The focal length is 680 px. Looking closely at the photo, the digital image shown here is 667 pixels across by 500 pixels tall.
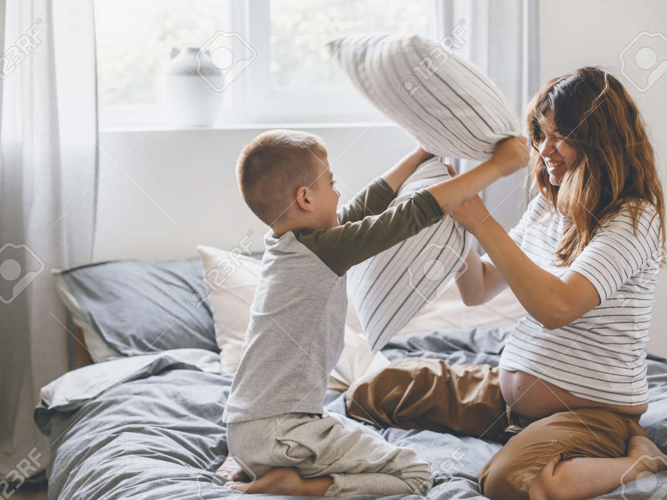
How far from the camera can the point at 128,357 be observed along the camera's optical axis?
1893 mm

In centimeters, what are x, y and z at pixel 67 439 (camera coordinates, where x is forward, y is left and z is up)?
(158, 62, -44)

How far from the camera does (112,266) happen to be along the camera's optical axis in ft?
7.04

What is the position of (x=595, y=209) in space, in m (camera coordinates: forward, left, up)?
(1.32, -0.50, 0.08)

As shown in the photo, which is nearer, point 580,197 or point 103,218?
point 580,197

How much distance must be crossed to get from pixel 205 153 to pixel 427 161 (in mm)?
1104

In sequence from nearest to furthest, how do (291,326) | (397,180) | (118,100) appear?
(291,326) → (397,180) → (118,100)

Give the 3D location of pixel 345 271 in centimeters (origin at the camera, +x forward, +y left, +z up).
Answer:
(122, -2, -4)

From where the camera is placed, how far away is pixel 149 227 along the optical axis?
7.75ft

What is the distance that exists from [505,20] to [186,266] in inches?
54.0

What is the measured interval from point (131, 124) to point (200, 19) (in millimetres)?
457

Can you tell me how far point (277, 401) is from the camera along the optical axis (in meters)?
1.22

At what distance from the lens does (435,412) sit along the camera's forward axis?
1501 millimetres

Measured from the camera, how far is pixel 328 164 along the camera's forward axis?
1.26m

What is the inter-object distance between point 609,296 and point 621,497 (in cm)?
35

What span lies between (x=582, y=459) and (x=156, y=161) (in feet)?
5.47

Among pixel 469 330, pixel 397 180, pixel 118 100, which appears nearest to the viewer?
pixel 397 180

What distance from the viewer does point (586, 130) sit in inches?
51.2

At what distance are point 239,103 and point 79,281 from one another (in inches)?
35.0

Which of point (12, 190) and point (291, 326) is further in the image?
point (12, 190)

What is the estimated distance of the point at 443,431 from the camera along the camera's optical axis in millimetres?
1509

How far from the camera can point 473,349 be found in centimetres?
193

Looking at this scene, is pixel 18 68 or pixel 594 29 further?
pixel 594 29
